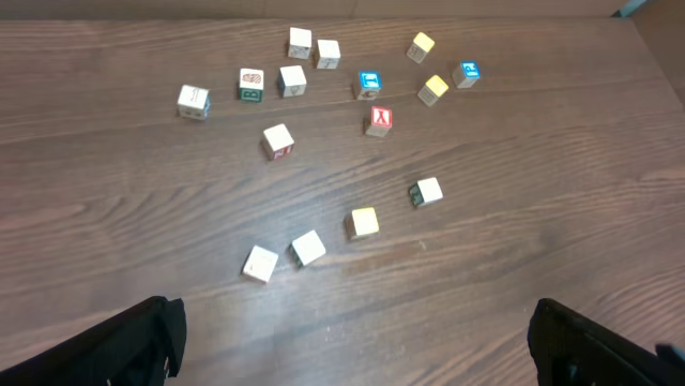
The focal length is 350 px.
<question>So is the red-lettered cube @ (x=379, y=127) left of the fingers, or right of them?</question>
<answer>Right</answer>
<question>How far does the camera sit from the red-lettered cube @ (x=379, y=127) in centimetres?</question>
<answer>49.2 cm</answer>
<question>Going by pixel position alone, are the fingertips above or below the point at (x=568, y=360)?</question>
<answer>Above</answer>
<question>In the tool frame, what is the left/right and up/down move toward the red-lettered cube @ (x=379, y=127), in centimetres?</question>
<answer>Right by 5.0 cm and down by 5.9 cm</answer>
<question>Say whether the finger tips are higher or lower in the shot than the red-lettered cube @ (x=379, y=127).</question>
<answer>Lower</answer>
